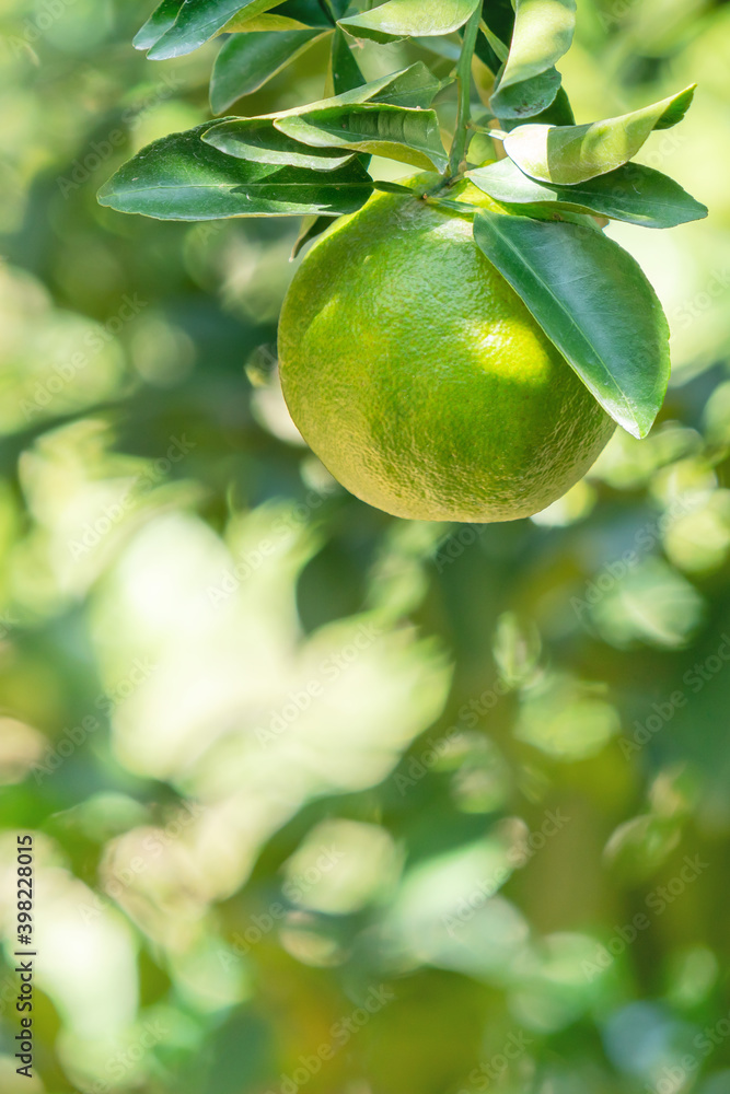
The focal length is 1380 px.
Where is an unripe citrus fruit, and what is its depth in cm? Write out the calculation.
Position in the image: (430, 371)
Edges: (319, 243), (545, 505)
Span in the image = sqrt((545 - 319)^2 + (505 - 243)^2) = 346 px
Physical span ≈ 7.2 cm
Distance = focal length * physical span / span in the image = 1380 * 7.2 / 346 = 28.7 cm
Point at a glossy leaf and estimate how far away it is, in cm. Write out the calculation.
Position in the image: (226, 184)
Edges: (109, 179), (370, 193)
Span in the image = sqrt((370 - 109)^2 + (193 - 179)^2) = 261 px
Physical span ≈ 5.1 cm
Distance = focal length * physical span / span in the image = 1380 * 5.1 / 261 = 27.0 cm
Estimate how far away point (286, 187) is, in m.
0.273
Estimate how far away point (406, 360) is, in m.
0.281
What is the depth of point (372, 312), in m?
0.282
